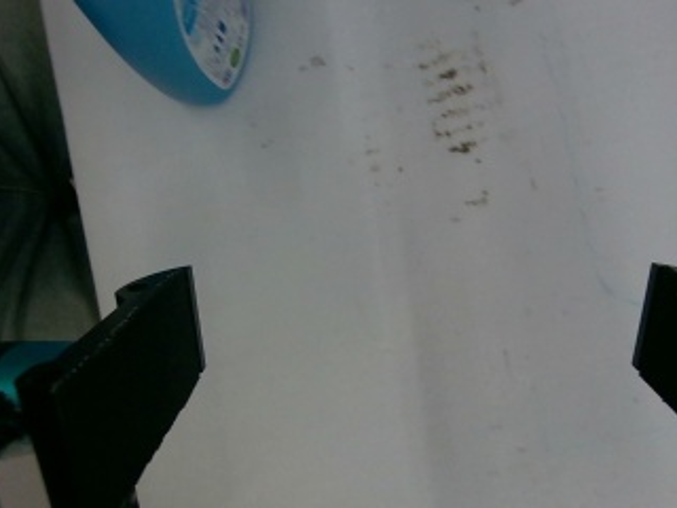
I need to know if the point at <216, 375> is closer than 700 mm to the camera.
yes
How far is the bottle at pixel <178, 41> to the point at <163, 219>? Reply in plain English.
The estimated distance from the point at <163, 219> to the bottle at pixel <178, 41> is 111 mm.
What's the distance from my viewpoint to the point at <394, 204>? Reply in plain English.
Relative to the camera, the point at <394, 204> sits at a depth of 276 mm.
